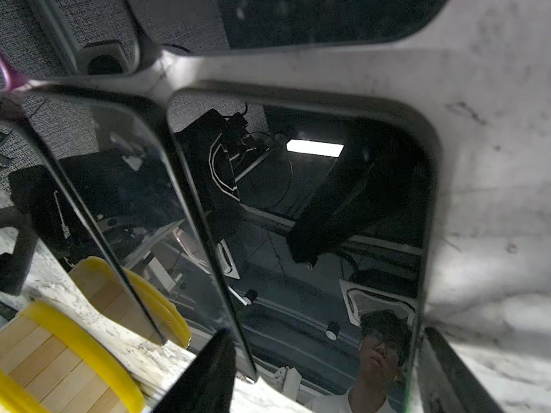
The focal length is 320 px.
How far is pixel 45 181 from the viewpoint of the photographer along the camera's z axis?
0.506 ft

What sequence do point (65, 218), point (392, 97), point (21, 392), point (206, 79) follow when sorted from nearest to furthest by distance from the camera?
1. point (392, 97)
2. point (206, 79)
3. point (65, 218)
4. point (21, 392)

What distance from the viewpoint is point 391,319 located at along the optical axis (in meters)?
0.097

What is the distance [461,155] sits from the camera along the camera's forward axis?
2.35 inches

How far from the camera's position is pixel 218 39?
67 millimetres

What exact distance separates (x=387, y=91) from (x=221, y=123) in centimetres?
4.6

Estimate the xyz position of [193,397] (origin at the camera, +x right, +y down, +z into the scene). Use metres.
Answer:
(-0.016, 0.038, 0.076)

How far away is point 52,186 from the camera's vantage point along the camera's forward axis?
152 mm

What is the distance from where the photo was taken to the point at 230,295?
0.435ft

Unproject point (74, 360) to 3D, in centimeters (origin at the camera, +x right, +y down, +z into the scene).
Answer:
(-17.9, 12.9, 33.8)

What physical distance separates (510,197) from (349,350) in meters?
0.077

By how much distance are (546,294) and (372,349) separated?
57mm

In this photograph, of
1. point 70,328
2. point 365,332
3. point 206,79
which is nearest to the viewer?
point 206,79

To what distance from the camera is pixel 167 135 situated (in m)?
0.093

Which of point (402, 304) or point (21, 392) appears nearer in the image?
point (402, 304)

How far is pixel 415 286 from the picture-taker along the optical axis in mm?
86

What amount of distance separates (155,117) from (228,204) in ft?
0.103

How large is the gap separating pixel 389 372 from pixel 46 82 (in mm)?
147

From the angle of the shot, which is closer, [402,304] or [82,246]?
[402,304]

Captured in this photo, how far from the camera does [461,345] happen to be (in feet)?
0.304

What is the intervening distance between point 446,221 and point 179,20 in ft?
0.243

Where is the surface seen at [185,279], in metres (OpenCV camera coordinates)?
(-0.035, 0.027, 0.140)

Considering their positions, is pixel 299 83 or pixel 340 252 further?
pixel 340 252
